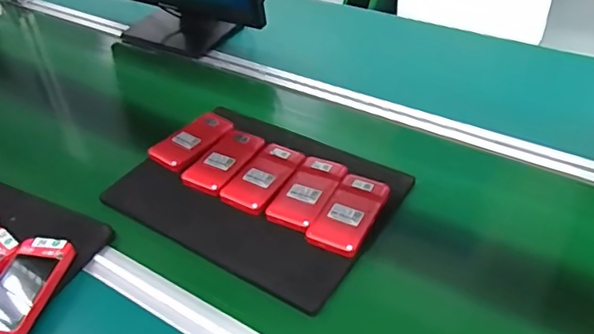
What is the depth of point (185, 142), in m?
0.775
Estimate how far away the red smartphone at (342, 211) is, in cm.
65.6
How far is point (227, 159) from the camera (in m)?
0.741
